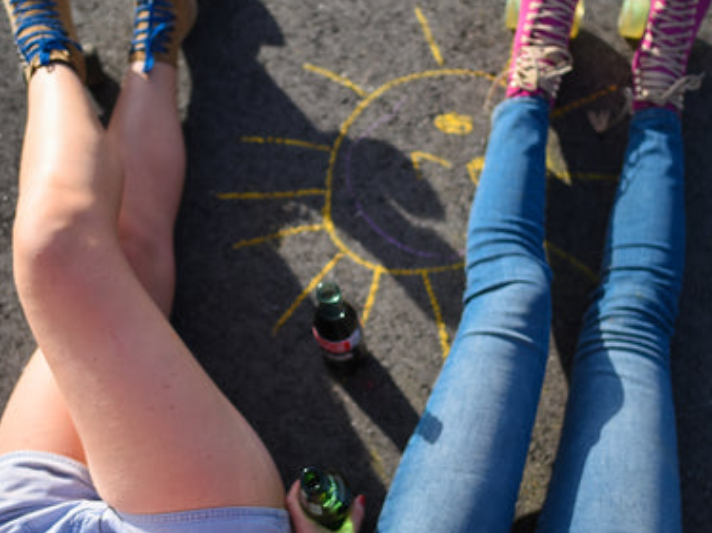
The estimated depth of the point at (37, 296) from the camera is 39.0 inches.
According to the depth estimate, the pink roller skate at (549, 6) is 51.0 inches from the camera.
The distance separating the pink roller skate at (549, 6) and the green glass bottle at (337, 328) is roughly 20.1 inches.
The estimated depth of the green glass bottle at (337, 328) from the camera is 45.6 inches.
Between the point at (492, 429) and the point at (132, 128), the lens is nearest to the point at (492, 429).
